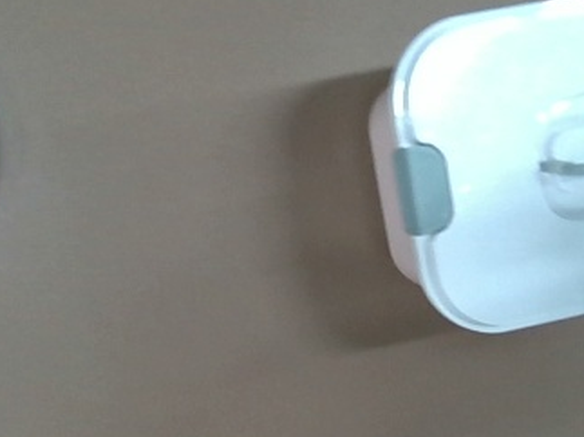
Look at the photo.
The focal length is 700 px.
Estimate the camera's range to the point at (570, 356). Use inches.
roughly 28.2 in
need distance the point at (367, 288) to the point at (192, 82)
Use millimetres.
roughly 250 mm
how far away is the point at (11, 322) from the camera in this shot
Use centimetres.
roughly 60.4 cm
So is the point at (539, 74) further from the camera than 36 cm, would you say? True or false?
true
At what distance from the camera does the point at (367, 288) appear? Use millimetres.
roughly 671 mm
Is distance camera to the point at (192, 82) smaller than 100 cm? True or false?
true
